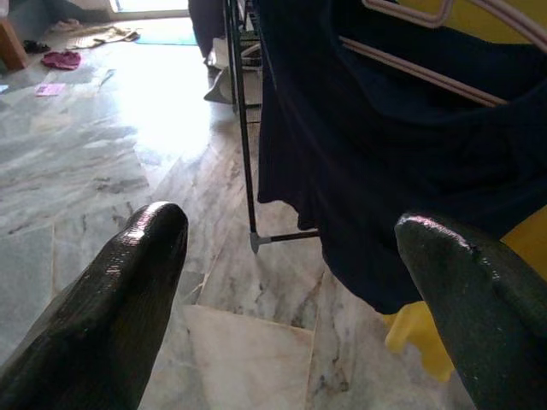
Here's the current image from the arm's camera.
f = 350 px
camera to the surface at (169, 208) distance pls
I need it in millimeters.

93 millimeters

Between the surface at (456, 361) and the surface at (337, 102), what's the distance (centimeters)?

30.0 centimeters

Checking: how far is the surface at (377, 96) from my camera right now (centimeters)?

31.2 centimeters

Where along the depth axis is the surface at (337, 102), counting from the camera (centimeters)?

34.5 centimeters

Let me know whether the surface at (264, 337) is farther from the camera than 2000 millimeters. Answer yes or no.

no

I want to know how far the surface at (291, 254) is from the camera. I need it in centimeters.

102.4 centimeters

